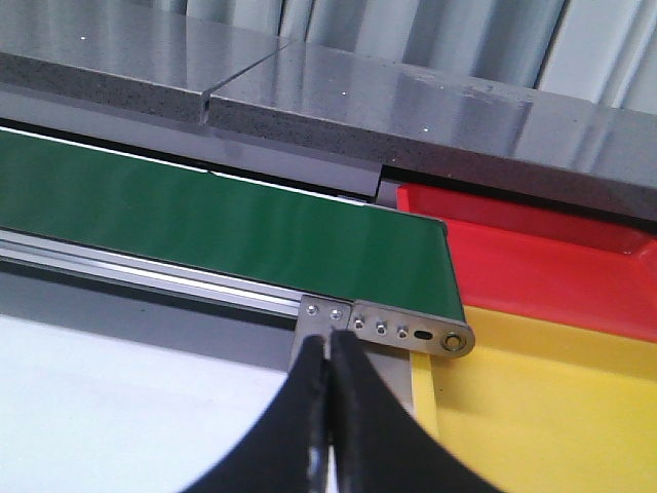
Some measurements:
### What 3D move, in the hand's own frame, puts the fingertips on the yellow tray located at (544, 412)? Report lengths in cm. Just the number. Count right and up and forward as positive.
15.1, -17.3, 19.7

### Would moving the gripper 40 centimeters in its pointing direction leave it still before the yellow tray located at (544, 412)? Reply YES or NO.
NO.

